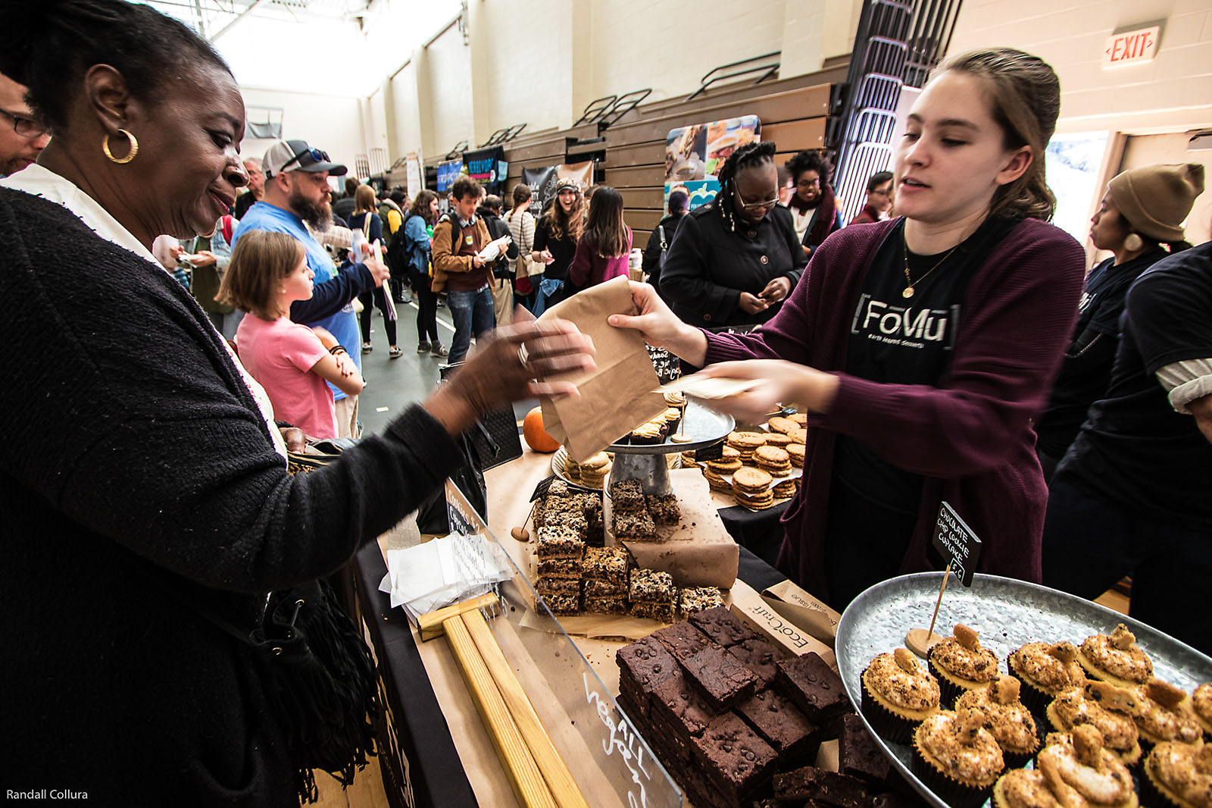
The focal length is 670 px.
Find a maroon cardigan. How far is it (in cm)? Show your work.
Position in the image: (939, 416)
Edge pixels: (809, 587), (1045, 223)
Size in the image = sqrt((1045 - 809)^2 + (587 - 223)^2) = 434 px
True size: about 54.1 cm
Distance from the camera = focal length * true size / size in the image = 670 * 54.1 / 434 = 83.5 cm
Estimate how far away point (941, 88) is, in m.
0.851
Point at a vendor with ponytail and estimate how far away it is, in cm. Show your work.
Position in the image: (920, 339)
Edge pixels: (833, 602), (1012, 54)
Size in the image = sqrt((1012 - 833)^2 + (602 - 54)^2) = 576 px
True size: about 77.3 cm
Distance from the camera = focal length * true size / size in the image = 670 * 77.3 / 576 = 89.9 cm
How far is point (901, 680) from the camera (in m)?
0.759
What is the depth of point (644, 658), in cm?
91.7
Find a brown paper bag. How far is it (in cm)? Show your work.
Position in the image: (610, 380)
Edge pixels: (595, 452), (612, 278)
Size in the image = sqrt((612 - 595)^2 + (452 - 278)^2) = 175 px
True size: about 21.4 cm
Distance from the camera = focal length * true size / size in the image = 670 * 21.4 / 175 = 81.9 cm
